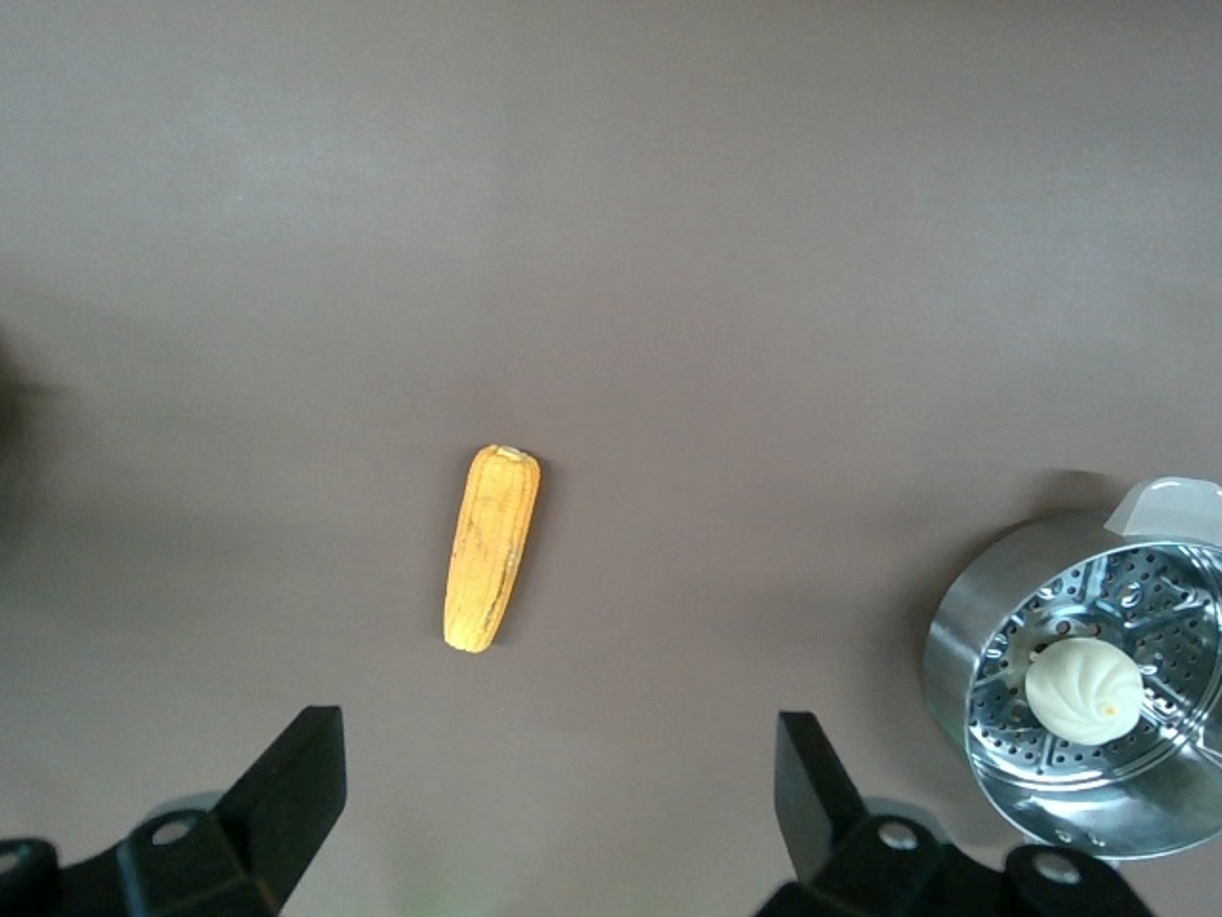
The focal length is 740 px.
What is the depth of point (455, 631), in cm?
53.6
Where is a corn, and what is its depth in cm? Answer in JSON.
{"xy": [503, 478], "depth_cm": 50.7}
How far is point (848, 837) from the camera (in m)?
0.109
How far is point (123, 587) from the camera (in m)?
0.579
